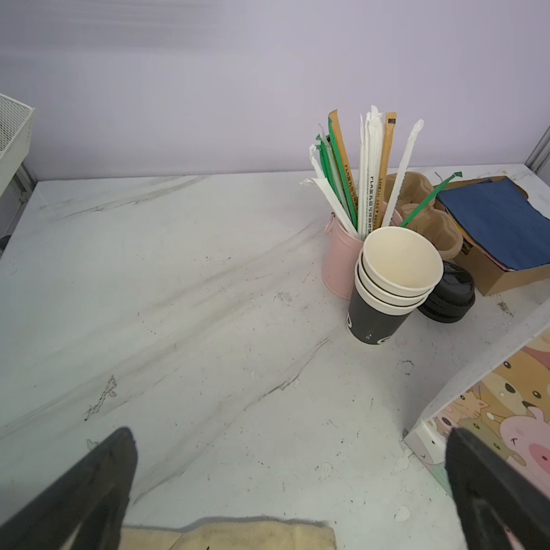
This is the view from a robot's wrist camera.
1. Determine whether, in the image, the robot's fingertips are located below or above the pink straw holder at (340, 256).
below
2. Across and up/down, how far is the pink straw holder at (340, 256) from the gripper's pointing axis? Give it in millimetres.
right 61 mm, down 88 mm
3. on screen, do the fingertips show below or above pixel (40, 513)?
above
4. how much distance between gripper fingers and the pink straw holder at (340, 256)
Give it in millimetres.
344 mm
